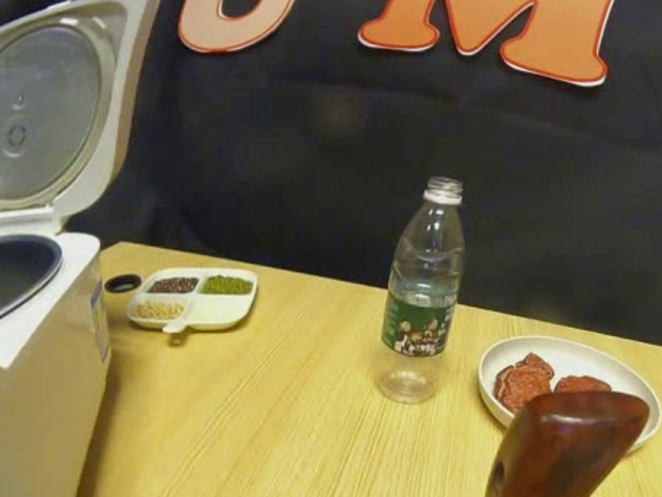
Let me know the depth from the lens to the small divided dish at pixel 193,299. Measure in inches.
24 inches.

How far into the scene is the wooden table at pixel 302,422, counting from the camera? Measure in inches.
15 inches.

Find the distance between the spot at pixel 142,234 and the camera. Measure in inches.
38 inches.

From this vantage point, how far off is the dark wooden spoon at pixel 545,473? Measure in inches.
3 inches.

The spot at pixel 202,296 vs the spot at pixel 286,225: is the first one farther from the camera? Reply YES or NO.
NO.

